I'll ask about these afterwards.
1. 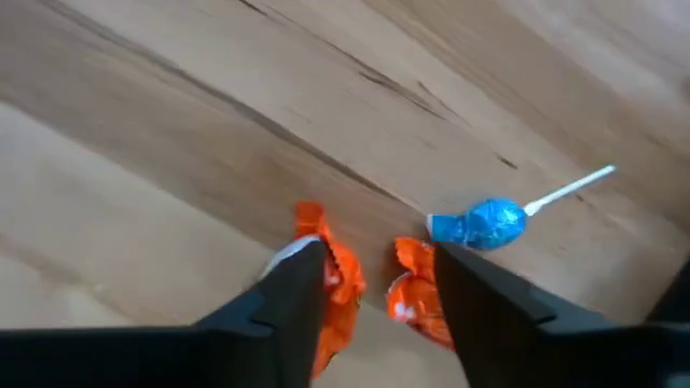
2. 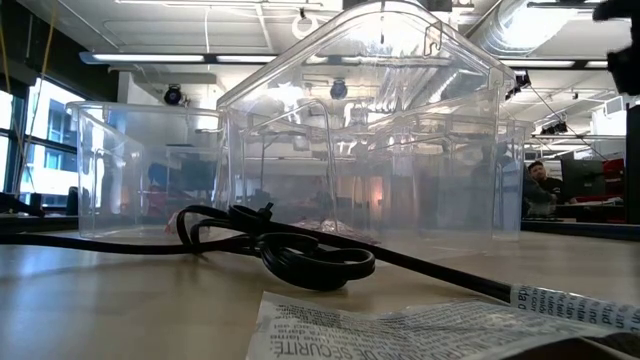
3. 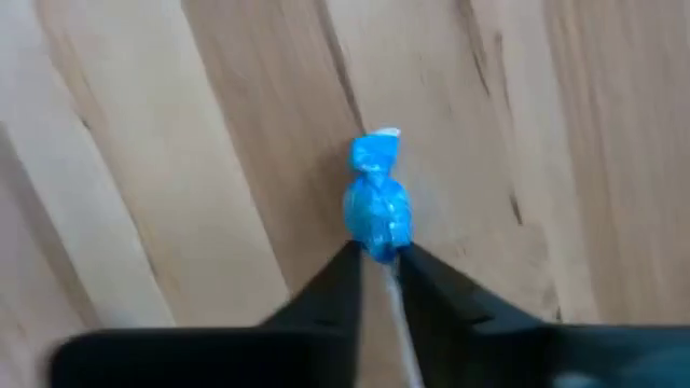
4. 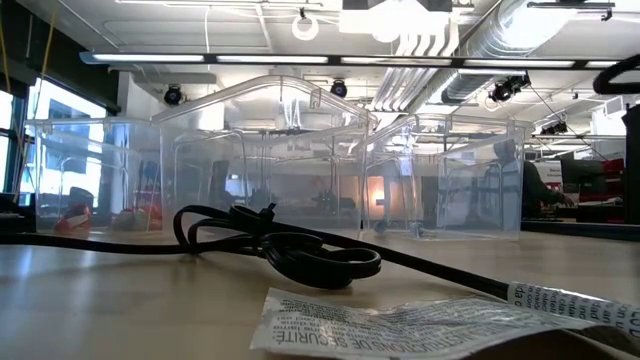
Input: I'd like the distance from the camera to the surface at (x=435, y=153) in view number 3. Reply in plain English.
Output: 104 millimetres.
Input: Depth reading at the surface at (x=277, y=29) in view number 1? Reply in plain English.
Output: Estimated at 129 millimetres.
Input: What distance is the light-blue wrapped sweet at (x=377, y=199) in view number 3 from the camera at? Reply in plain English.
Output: 98 millimetres.
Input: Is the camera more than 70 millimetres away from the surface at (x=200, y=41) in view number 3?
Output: yep
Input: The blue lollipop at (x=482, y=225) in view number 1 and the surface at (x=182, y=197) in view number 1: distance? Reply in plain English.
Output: Estimated: 117 millimetres.
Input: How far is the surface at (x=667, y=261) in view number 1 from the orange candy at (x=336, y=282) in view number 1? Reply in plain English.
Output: Best guess: 165 millimetres.
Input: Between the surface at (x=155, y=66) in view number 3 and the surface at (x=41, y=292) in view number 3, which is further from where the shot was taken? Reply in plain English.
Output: The surface at (x=41, y=292) in view number 3 is further.
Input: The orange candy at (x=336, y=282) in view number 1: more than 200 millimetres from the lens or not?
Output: nope
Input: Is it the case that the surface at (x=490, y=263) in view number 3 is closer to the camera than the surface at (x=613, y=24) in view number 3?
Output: nope
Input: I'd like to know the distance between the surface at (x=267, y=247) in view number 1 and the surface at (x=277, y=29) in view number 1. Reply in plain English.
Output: About 84 millimetres, straight-line.
